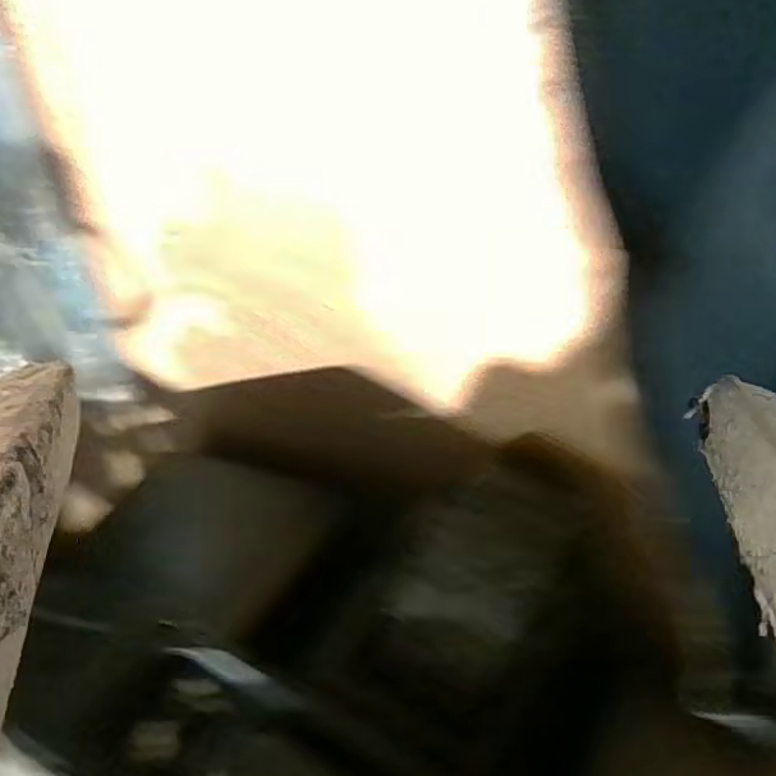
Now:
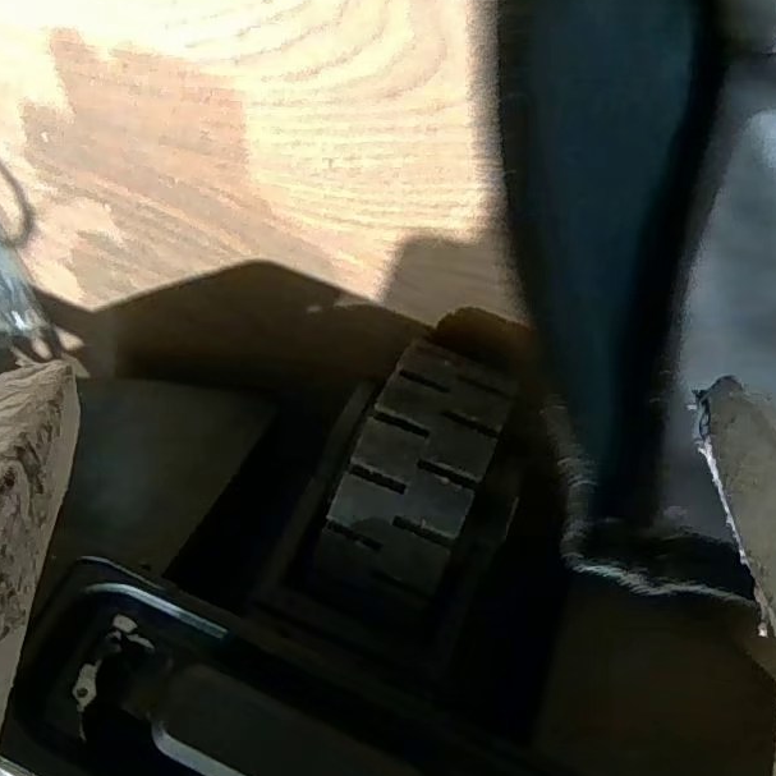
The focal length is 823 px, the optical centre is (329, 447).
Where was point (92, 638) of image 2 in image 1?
[158, 697]
